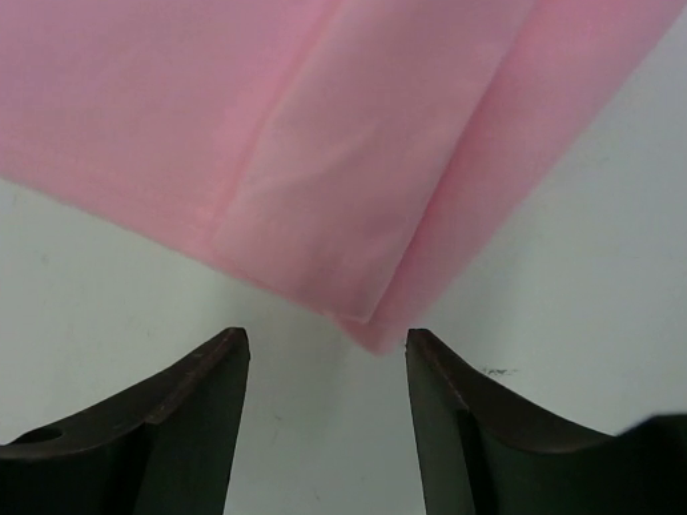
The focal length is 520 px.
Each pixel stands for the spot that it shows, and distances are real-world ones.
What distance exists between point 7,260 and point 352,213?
0.14m

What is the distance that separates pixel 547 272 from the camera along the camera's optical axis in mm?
176

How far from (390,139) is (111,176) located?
96 millimetres

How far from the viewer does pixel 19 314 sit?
0.681 ft

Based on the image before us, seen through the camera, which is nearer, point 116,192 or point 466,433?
point 466,433

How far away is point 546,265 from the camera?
175mm

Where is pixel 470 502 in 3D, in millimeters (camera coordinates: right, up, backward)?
(18, -35, -72)

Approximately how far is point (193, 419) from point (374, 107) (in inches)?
4.15

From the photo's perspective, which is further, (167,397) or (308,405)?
(308,405)

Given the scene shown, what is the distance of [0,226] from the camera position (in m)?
0.19

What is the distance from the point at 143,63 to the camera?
0.16m

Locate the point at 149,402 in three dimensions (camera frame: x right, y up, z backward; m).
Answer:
(-0.034, -0.026, -0.091)

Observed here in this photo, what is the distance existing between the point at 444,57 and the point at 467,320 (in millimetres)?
88

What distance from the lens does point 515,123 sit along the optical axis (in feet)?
0.52

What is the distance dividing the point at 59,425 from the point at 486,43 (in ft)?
0.46

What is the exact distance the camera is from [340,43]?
0.508 feet

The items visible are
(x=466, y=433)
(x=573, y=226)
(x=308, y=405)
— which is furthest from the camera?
(x=308, y=405)

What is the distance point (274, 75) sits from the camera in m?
0.16

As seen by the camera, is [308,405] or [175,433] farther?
[308,405]

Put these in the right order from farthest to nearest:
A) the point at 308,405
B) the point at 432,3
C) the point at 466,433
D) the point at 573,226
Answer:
the point at 308,405 > the point at 573,226 > the point at 432,3 > the point at 466,433

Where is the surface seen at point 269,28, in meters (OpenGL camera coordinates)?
(-0.022, 0.067, -0.155)

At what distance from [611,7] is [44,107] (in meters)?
0.17

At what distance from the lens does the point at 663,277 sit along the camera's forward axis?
0.17 meters
